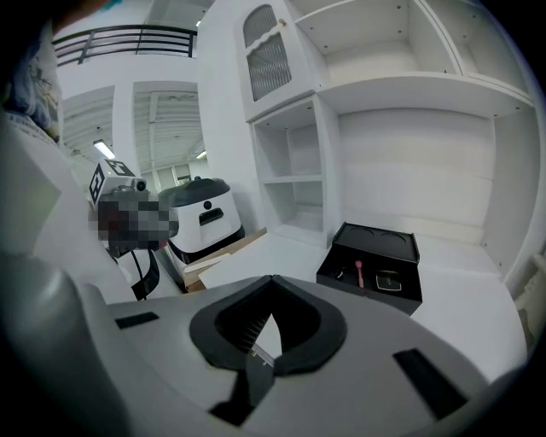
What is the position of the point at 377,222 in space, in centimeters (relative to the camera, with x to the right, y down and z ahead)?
(46.3, 3.1, 48.1)

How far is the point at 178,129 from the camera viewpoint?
8.246ft

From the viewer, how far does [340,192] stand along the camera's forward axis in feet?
1.623

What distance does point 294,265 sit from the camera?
394 millimetres

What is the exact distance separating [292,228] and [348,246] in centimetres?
31.4

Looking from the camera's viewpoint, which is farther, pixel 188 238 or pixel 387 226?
pixel 188 238

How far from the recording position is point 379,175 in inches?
16.71

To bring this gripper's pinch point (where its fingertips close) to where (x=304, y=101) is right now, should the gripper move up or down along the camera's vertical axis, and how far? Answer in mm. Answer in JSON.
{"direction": "up", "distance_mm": 391}

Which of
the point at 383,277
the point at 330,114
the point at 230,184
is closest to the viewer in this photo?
the point at 383,277

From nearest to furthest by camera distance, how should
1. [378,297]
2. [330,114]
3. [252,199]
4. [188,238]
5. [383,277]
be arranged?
[378,297]
[383,277]
[330,114]
[188,238]
[252,199]

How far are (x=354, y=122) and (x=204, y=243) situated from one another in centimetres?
100.1

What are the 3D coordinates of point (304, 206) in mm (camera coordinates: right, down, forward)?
(176, -52, 712)

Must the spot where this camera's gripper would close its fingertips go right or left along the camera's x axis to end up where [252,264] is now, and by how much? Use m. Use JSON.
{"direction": "left", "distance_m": 0.062}

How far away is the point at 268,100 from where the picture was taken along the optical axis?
0.354m

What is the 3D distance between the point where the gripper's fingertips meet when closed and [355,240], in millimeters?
357

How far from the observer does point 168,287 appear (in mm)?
645

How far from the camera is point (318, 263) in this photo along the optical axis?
0.385m

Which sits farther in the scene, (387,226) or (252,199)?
(252,199)

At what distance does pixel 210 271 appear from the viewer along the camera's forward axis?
1.348ft

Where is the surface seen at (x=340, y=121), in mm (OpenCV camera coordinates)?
(291, -401, 444)

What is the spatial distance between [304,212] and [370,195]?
354 millimetres

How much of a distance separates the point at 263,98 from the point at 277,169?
1.010 ft

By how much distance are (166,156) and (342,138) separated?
5960 mm

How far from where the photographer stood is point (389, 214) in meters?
0.437

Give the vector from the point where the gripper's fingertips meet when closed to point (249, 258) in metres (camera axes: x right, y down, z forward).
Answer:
(-0.080, 0.108, 0.360)

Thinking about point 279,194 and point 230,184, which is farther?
point 230,184

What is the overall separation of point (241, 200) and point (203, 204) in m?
0.448
